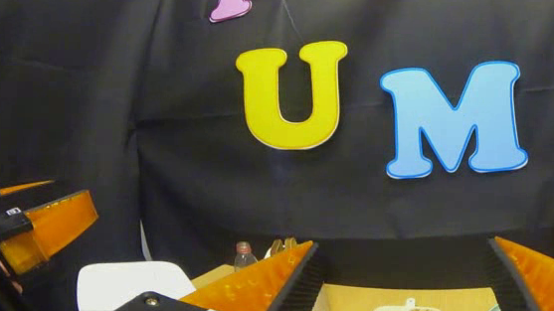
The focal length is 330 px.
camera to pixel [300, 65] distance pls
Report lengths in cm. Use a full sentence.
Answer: Looking through the camera, pixel [300, 65] is about 84.0 cm away.
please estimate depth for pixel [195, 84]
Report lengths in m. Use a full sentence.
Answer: The estimated depth of pixel [195, 84] from the camera is 1.003 m.
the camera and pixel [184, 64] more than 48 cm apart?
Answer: yes
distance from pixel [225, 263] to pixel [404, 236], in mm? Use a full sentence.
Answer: The distance separating pixel [225, 263] and pixel [404, 236] is roughly 581 mm.
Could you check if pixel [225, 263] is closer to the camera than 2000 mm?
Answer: yes
